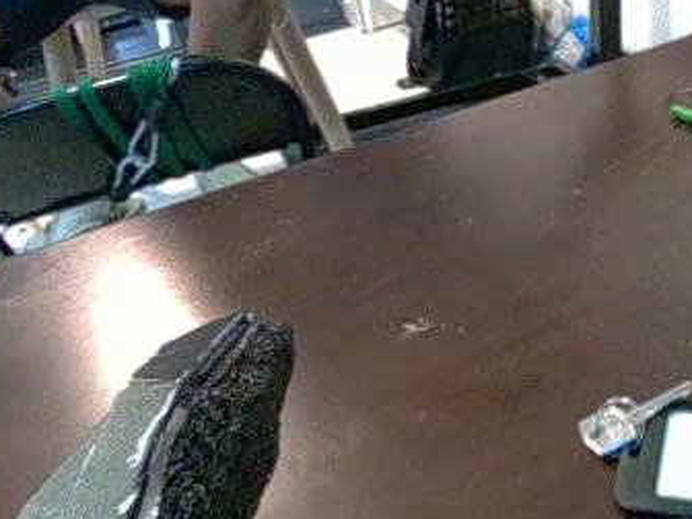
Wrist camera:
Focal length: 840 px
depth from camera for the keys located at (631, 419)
From the viewpoint of this photo, the keys located at (631, 419) are 14.6 inches away.
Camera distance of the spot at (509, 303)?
Along the camera's viewing axis, the spot at (509, 303) is 18.5 inches out.
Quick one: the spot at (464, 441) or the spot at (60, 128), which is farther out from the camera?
Of the pair the spot at (60, 128) and the spot at (464, 441), the one farther out is the spot at (60, 128).
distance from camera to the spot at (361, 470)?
The camera's distance to the spot at (361, 470) comes out to 15.2 inches.
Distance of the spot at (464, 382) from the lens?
The distance from the camera to the spot at (464, 382) is 16.6 inches.
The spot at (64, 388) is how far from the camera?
The camera sees the spot at (64, 388) at a depth of 19.7 inches.
